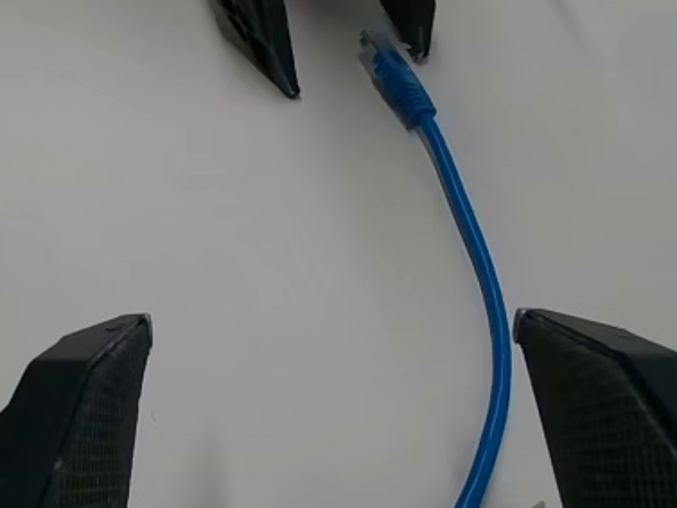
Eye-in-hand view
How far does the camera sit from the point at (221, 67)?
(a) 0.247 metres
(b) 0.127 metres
(a)

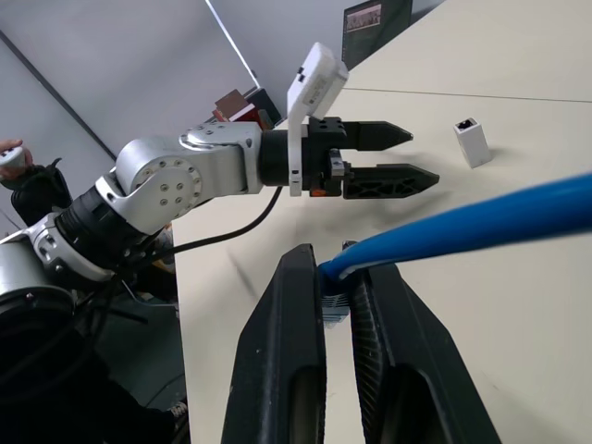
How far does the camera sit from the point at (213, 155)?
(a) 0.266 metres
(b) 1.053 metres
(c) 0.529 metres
(a)

